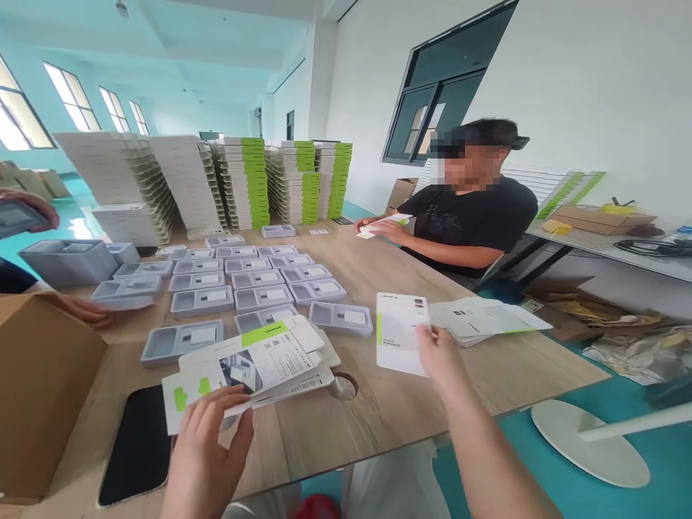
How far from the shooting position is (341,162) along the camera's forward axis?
1052mm

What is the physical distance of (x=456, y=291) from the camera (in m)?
0.755

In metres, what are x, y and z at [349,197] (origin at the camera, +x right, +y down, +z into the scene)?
(0.032, -1.528, 4.233)

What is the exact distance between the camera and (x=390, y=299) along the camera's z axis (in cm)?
48.7

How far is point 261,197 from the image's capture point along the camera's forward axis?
89.8 centimetres

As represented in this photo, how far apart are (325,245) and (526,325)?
634 millimetres

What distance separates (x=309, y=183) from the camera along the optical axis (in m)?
0.980

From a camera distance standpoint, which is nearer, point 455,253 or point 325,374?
point 325,374

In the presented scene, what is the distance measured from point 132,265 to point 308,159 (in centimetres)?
88.8

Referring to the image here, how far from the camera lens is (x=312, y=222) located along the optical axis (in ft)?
3.699

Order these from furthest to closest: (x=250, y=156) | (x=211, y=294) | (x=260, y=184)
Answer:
(x=260, y=184) > (x=250, y=156) > (x=211, y=294)

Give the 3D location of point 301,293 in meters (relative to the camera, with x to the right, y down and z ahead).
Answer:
(-0.118, 0.118, 0.580)

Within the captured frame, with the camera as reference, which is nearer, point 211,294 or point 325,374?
point 325,374

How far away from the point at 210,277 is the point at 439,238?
89.4 centimetres

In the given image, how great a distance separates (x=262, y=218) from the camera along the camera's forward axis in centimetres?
96.8

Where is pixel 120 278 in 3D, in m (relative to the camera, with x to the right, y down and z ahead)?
(-0.633, 0.073, 0.513)

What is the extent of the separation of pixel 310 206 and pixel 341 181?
0.773ft

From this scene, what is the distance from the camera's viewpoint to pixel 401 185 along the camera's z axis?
7.867ft

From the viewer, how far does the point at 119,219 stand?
0.625m

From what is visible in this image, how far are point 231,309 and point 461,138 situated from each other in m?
1.024

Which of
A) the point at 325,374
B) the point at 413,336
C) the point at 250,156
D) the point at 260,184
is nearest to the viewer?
the point at 325,374

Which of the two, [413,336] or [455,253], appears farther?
[455,253]

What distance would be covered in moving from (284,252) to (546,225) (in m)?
1.623
